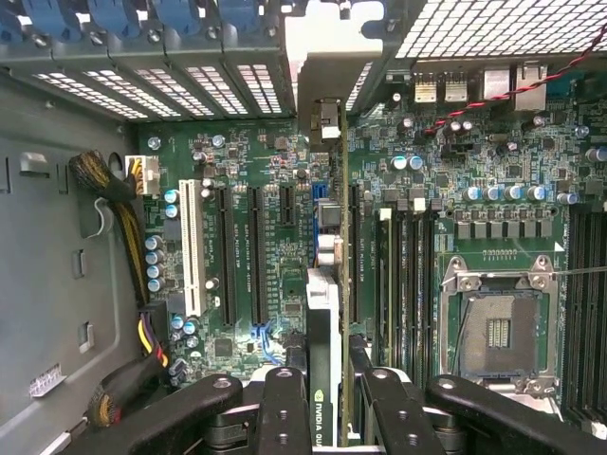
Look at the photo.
Prompt: Edge to edge, how wide is the empty CPU socket?
Response: ~7.8 centimeters

Prompt: How long would a straight line from the green motherboard at (246, 170) to the empty CPU socket at (495, 327) be?
Response: ~19.4 centimeters

